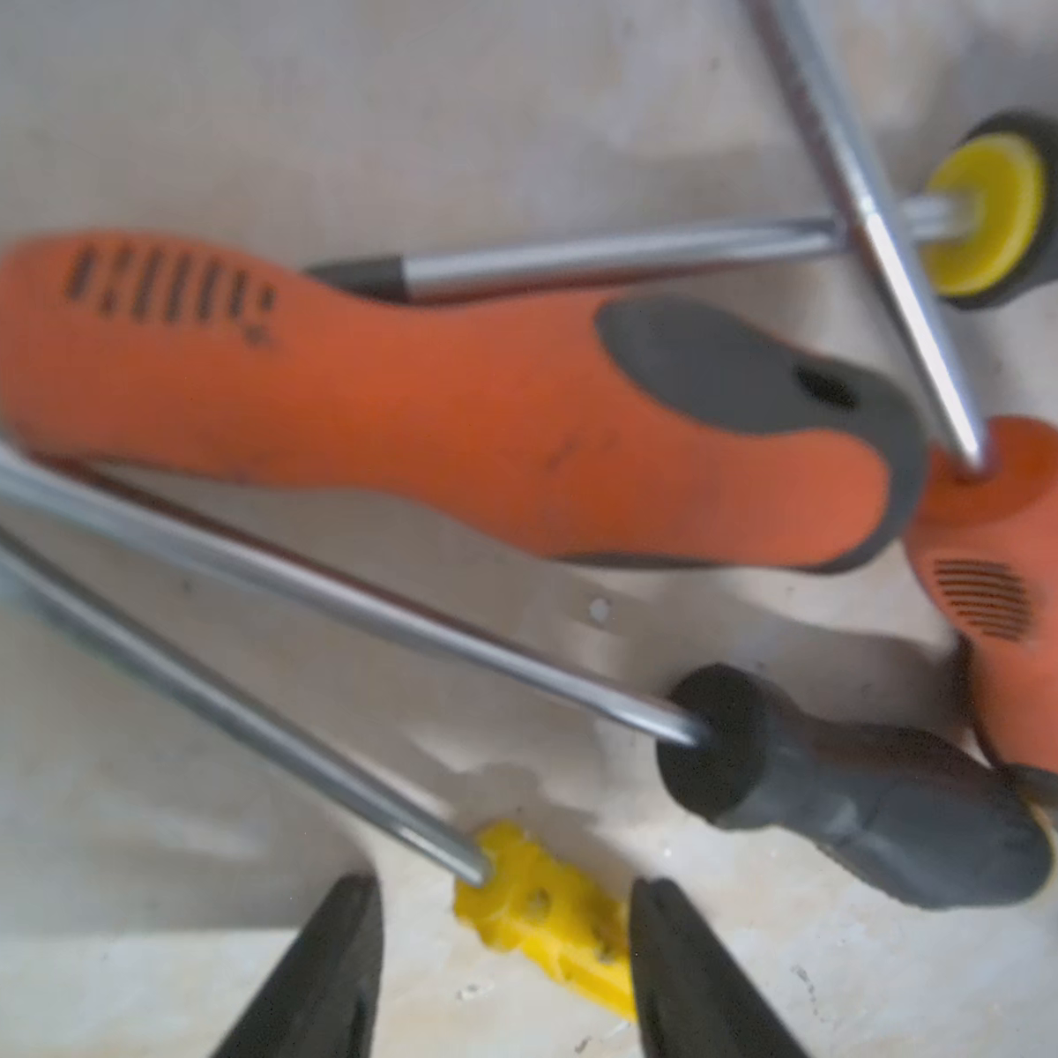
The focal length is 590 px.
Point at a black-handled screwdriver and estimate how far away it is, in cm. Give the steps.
Position in the image: (857, 805)
Edge pixels: (830, 858), (884, 725)
Size in pixels = sqrt((884 - 830)^2 + (858 - 725)^2) = 144 px
Real size: about 2.1 cm
Distance from the camera = focal length * real size / size in pixels = 590 * 2.1 / 144 = 8.6 cm
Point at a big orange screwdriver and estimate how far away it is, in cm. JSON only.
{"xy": [445, 404], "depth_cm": 4.9}
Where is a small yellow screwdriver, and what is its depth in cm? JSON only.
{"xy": [544, 915], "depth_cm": 9.1}
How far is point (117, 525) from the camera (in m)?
0.061
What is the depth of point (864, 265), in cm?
6.8
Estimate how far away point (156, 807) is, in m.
0.078
